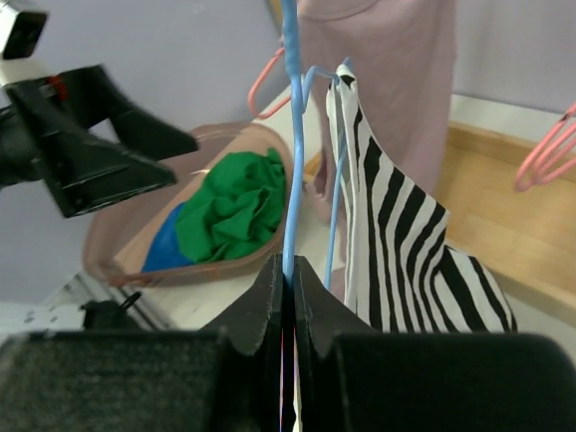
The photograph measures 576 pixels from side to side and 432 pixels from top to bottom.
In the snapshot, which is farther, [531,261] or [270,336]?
[531,261]

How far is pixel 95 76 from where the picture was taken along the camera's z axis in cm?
35.6

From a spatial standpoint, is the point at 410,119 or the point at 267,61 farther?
the point at 267,61

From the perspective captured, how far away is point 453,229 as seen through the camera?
2.026 ft

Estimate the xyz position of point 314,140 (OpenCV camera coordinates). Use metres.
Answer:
(0.059, -0.167, 0.868)

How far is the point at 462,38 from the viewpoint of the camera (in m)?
0.700

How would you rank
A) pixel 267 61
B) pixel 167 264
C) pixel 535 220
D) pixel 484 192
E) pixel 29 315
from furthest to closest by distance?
pixel 267 61, pixel 167 264, pixel 484 192, pixel 535 220, pixel 29 315

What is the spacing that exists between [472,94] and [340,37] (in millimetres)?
546

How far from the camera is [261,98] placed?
104.0 centimetres

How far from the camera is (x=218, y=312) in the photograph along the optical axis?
0.685m

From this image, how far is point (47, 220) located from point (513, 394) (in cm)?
90.2

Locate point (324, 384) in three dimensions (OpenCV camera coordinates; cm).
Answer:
(0.4, 1.9, 4.3)

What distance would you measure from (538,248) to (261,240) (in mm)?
415

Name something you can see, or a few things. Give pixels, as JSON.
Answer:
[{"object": "tilted blue hanger", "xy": [297, 140]}]

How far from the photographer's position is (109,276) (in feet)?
2.301

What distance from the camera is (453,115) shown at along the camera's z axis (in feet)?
2.535

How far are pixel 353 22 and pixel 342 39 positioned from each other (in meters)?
0.020

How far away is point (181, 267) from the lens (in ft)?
2.107
